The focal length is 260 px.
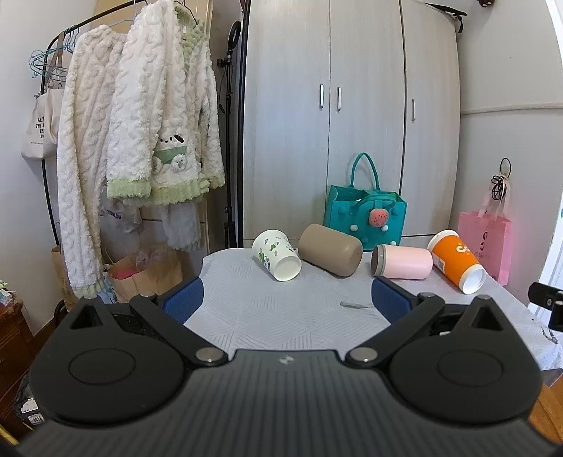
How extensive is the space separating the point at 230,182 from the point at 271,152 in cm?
37.1

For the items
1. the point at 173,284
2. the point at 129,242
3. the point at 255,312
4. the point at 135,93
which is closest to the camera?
the point at 255,312

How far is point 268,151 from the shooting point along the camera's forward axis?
39.52 inches

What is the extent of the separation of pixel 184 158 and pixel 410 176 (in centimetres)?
94.7

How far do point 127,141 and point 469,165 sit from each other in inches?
54.21

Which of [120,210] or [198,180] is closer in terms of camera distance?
[198,180]

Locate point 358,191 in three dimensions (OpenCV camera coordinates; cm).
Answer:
(29.0, -9.9, 100.2)

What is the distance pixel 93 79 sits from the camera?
0.576 meters

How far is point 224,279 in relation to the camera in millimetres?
432

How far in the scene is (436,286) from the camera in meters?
0.424

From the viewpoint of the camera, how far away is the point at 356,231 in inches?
36.29

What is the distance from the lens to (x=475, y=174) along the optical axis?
0.991 meters

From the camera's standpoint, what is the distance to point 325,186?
1.061 meters

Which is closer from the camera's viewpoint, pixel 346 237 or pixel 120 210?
pixel 346 237

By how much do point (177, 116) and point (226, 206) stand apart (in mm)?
719

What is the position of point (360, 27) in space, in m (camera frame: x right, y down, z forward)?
(0.321, -0.805, 0.873)

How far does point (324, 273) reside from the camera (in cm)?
46.8

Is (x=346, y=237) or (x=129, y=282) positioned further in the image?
(x=129, y=282)

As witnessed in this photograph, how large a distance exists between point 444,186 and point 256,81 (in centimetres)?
99.8

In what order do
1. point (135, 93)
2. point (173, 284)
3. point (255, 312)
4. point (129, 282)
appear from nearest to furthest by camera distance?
1. point (255, 312)
2. point (135, 93)
3. point (129, 282)
4. point (173, 284)

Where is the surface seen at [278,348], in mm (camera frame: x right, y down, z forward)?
(-7, 159, 287)

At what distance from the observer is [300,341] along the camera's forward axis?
0.986 ft

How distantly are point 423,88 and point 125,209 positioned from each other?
148.0 cm
